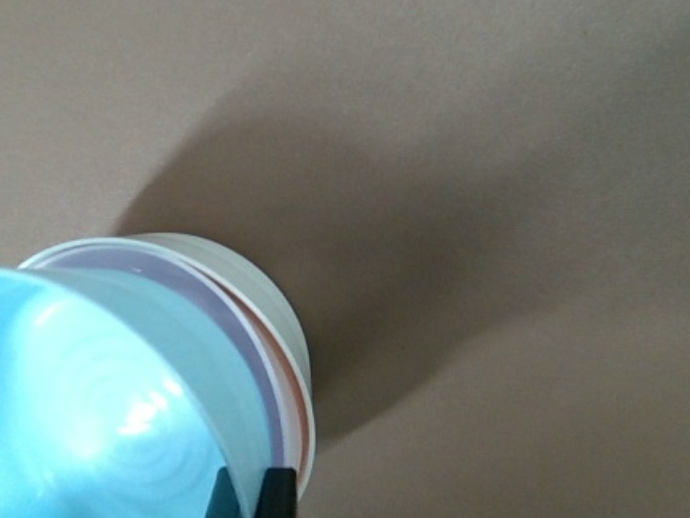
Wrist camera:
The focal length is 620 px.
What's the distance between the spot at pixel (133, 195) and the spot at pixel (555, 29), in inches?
Approx. 5.8 inches
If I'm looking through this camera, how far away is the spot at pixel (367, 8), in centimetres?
Approx. 18.9 centimetres
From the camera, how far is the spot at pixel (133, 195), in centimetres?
Approx. 21.6 centimetres
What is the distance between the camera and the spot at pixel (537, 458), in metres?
Approx. 0.226 metres
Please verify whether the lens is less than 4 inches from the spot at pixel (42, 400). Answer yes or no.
No
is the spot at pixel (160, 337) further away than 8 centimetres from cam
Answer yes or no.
Yes
